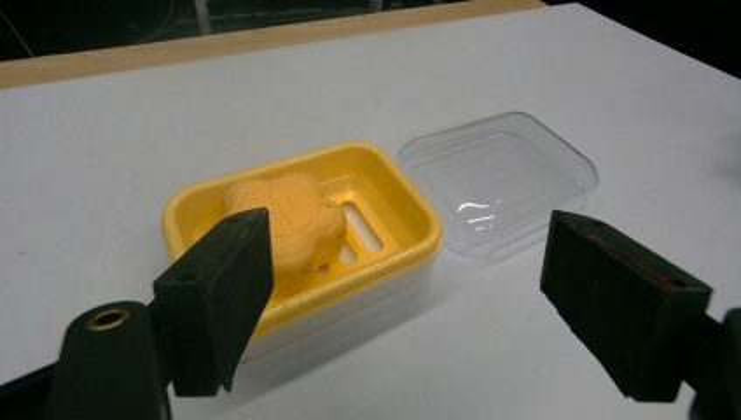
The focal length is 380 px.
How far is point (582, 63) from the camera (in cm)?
42.4
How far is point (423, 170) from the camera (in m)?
0.279
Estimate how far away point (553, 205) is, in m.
0.269
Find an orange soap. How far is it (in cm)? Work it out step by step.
Position in the image: (306, 216)
Endpoints: (264, 180), (321, 267)
Apparent size = √((321 - 264)² + (267 - 180)²) = 104 px
True size ≈ 5.3 cm
Distance from the camera = focal length · true size / apparent size = 380 · 5.3 / 104 = 19.4 cm
